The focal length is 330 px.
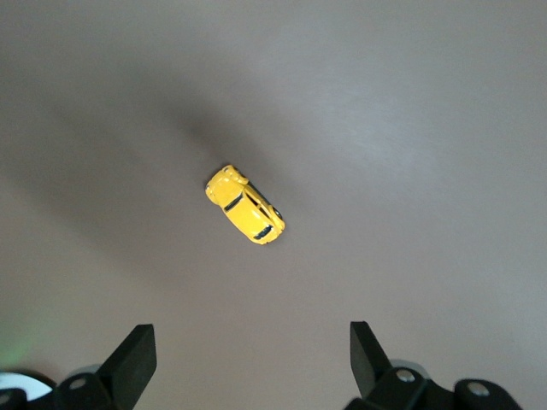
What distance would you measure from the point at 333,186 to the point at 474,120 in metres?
0.170

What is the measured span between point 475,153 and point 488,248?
0.398ft

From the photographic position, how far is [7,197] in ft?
1.389

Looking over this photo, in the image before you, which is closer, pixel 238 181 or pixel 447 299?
pixel 238 181

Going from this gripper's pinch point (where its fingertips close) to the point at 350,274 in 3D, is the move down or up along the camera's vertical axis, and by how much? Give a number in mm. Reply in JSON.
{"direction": "down", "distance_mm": 28}

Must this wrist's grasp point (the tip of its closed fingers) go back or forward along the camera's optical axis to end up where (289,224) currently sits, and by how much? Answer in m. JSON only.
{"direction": "forward", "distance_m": 0.248}

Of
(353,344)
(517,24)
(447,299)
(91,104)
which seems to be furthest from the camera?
(447,299)

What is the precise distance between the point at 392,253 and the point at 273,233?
15.8cm

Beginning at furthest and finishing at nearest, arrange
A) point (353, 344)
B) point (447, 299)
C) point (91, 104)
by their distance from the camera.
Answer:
point (447, 299) → point (91, 104) → point (353, 344)

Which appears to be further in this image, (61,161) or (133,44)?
(61,161)

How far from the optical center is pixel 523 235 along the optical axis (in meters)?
0.397

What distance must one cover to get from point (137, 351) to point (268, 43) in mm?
326

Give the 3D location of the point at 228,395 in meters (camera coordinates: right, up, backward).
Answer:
(-0.071, -0.286, -0.495)

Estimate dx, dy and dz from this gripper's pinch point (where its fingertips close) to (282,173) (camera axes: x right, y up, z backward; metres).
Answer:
(0.019, 0.098, -0.230)

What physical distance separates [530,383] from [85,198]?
65.0cm

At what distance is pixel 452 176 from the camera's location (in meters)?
0.382

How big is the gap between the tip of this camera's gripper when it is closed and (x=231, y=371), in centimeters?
37.1

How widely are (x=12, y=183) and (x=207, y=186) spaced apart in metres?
0.263

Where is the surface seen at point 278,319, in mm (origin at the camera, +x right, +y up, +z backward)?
(3, -155, -452)

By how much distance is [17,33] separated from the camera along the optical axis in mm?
366

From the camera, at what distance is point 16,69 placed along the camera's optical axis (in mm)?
377

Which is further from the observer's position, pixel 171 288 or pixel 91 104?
pixel 171 288

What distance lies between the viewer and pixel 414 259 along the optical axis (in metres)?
0.414

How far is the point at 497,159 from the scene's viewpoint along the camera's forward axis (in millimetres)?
373

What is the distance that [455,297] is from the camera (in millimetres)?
426

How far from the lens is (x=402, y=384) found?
0.327 feet

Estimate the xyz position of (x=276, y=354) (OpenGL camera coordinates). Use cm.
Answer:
(0.1, -21.1, -46.9)
